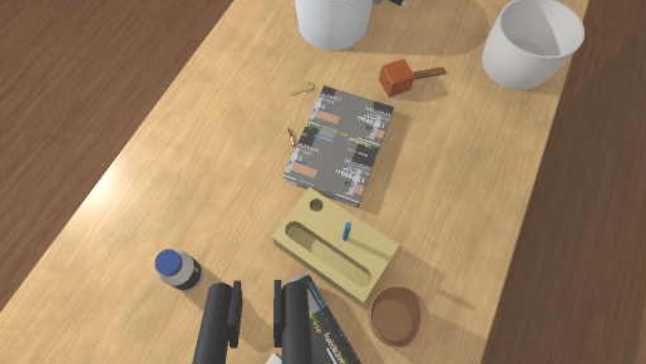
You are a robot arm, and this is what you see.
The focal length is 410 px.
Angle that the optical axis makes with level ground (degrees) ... 68
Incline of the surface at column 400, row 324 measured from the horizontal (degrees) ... 0
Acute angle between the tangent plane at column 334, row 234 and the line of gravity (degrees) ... 90
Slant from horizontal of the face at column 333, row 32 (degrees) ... 88
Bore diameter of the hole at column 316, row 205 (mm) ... 19
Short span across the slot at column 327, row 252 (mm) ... 24
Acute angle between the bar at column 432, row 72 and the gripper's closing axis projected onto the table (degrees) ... 9
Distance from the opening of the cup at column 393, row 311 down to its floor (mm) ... 54
